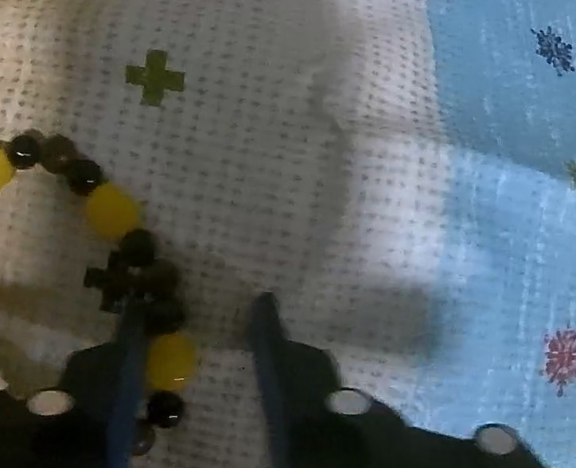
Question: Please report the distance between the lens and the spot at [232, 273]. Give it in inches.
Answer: 4.7

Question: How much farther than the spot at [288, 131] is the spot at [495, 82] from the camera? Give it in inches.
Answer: 0.9

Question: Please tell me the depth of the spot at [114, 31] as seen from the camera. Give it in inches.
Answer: 4.9

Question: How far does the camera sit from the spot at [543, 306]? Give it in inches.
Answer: 5.4

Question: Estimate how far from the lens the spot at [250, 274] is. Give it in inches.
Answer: 4.7

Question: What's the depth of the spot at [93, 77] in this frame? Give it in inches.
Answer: 4.8

